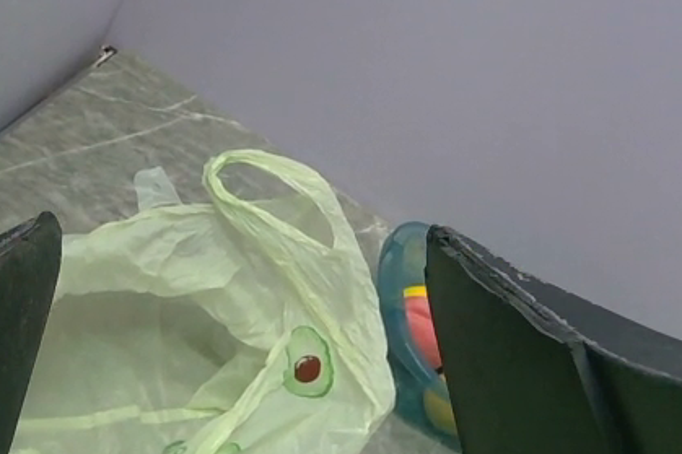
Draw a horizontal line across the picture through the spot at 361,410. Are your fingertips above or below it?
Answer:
Above
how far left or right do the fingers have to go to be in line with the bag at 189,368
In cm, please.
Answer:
Left 6.1 cm
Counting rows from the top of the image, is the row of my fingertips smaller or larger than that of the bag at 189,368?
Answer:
Smaller
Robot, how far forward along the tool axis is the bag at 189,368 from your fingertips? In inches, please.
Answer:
5.0 in
